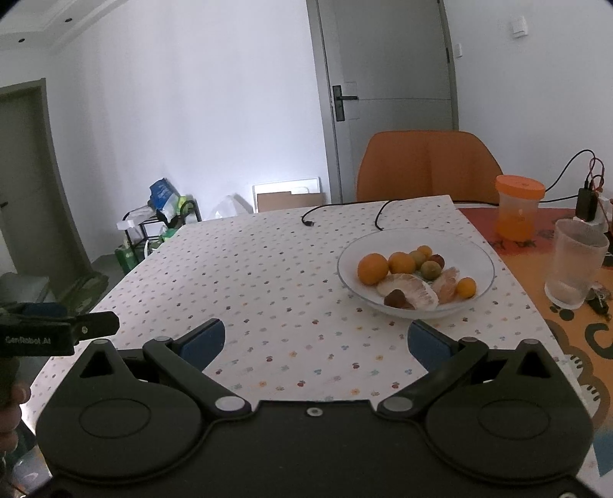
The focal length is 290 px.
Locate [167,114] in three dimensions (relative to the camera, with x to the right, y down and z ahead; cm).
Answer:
(-106.8, -100.4, 168.3)

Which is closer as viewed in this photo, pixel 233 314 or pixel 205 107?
pixel 233 314

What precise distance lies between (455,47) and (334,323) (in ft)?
5.99

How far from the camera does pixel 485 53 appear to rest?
95.3 centimetres

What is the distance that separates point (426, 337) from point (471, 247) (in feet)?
1.07

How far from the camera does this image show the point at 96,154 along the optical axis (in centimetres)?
182.4

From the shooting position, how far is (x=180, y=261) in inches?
20.69

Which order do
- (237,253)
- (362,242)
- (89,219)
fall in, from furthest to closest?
(89,219)
(237,253)
(362,242)

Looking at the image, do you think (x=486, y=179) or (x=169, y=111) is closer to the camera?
(x=486, y=179)

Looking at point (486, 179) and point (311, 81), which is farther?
point (311, 81)

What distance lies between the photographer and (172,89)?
1.59m

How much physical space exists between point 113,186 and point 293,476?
2.67 meters

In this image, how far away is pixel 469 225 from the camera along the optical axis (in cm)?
49.8

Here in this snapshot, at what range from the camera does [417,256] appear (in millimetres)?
382

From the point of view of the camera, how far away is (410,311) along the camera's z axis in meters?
0.28

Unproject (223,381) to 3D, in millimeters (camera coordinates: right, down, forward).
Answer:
(-94, 130, 262)

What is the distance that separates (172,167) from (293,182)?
0.93 meters

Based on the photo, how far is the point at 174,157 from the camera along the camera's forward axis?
6.016 ft

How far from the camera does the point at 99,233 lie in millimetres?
2192

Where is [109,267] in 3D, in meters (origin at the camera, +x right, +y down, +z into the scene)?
(-1.959, 0.122, 2.212)

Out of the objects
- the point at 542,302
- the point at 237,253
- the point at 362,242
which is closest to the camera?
the point at 542,302

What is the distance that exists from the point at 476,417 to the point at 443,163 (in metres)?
0.89

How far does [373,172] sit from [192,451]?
815 mm
